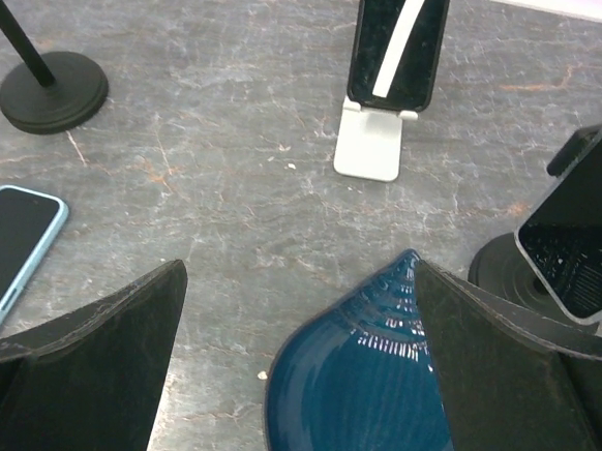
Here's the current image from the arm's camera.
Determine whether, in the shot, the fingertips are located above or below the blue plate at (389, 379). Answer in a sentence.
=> In the shot, the fingertips are above the blue plate at (389, 379).
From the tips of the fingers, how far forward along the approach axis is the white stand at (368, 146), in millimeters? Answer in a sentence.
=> The approach-axis offset between the TCP and the white stand at (368, 146) is 247 millimeters.
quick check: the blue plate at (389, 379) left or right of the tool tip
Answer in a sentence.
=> Horizontally, the blue plate at (389, 379) is offset from the gripper to the right.
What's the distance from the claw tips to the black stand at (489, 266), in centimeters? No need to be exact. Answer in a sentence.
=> The separation between the fingertips and the black stand at (489, 266) measures 27 centimeters.
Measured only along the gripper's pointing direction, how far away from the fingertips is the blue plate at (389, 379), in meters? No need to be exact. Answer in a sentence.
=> Along where the gripper points, the separation between its tips and the blue plate at (389, 379) is 0.02 meters.
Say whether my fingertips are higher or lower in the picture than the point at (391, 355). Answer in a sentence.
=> The fingertips are higher in the picture.
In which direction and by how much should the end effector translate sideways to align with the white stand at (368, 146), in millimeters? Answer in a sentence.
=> For the fingers to line up with the white stand at (368, 146), the hand should shift 71 millimeters right.
